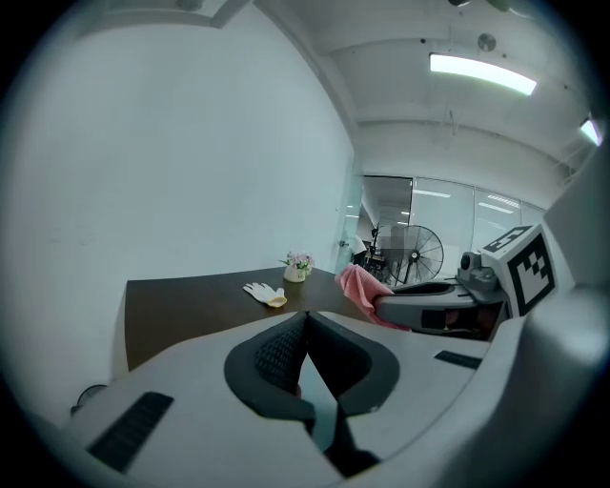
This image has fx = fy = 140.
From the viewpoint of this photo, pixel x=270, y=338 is sixty-six millimetres away.
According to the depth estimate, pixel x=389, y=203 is three thousand three hundred twenty-eight millimetres from the camera.
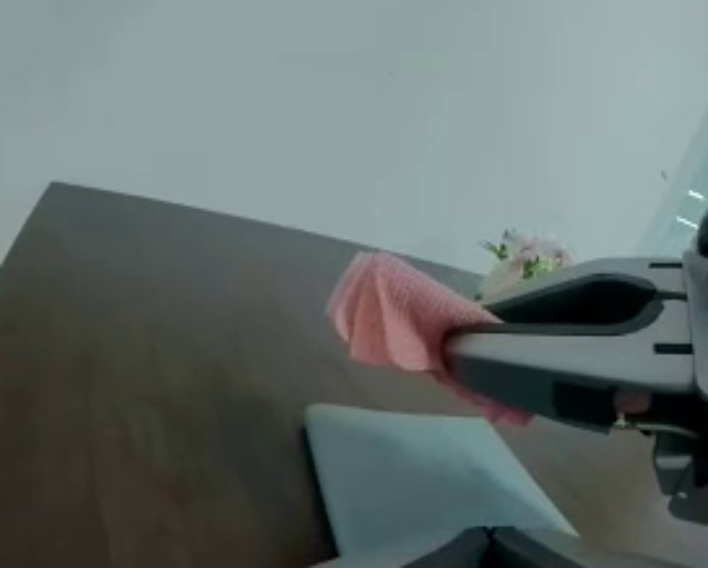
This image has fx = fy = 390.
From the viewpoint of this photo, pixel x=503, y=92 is eight hundred twenty-three millimetres away.
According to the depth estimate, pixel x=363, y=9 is six hundred thirty-one millimetres from the camera.
